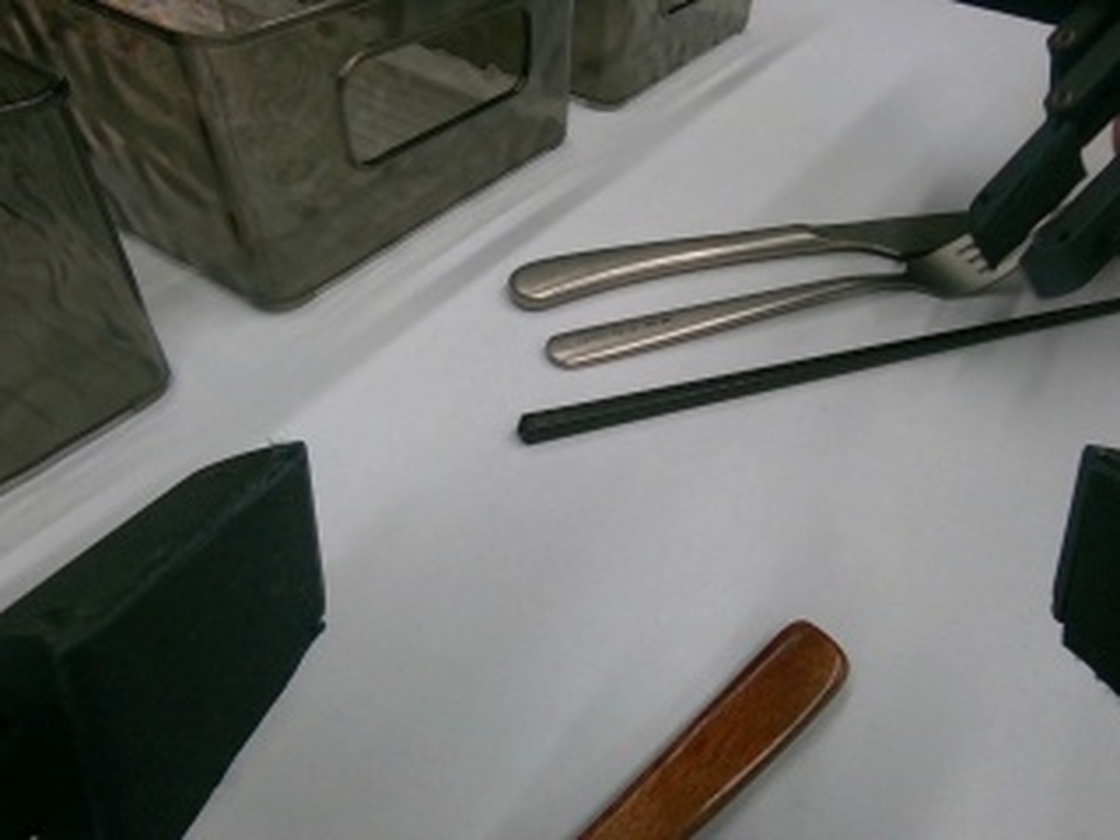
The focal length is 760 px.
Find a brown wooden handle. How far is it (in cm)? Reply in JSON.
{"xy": [729, 733], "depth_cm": 14.3}
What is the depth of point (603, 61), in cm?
31.6
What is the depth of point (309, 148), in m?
0.200
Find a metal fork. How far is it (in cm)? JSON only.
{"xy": [719, 320], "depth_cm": 23.3}
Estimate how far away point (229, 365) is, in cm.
20.5
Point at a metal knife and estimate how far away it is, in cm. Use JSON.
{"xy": [701, 260], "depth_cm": 25.3}
